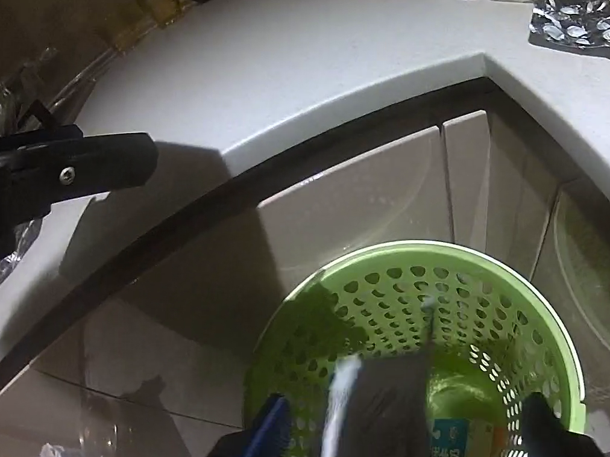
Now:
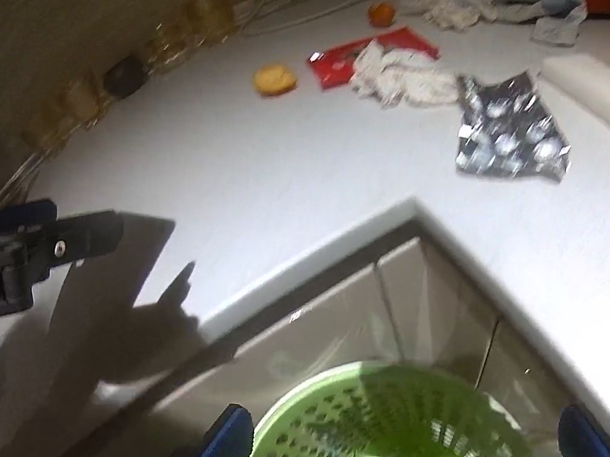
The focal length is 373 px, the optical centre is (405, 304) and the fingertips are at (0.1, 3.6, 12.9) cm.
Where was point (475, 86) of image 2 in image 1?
out of view
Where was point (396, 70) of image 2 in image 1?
out of view
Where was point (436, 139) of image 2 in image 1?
[510, 21]
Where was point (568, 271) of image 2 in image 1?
out of view
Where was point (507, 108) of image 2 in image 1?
[579, 10]
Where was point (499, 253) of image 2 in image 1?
[564, 99]
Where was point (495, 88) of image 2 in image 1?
out of view
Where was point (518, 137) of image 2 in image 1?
[588, 28]
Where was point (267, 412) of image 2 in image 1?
[305, 281]
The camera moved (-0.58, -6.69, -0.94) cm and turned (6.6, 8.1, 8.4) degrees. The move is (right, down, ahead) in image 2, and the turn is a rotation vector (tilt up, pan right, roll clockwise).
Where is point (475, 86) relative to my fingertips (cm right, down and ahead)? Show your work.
In image 1: out of view, so can't triangulate
Depth by eye ≈ 23.9 cm
Right of the camera ≈ 5.2 cm
Down from the camera ≈ -16.2 cm
Offset = (right, down, depth) − fingertips = (5.2, -16.2, 23.9) − (0.1, 3.6, 12.9) = (5.1, -19.8, 11.0) cm
Between the fingers? no
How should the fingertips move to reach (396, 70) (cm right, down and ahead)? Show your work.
In image 1: out of view, so can't triangulate
Depth by eye ≈ 24.7 cm
Right of the camera ≈ -0.7 cm
Down from the camera ≈ -18.0 cm
Offset = (right, down, depth) − fingertips = (-0.7, -18.0, 24.7) − (0.1, 3.6, 12.9) = (-0.8, -21.6, 11.8) cm
Between the fingers? no
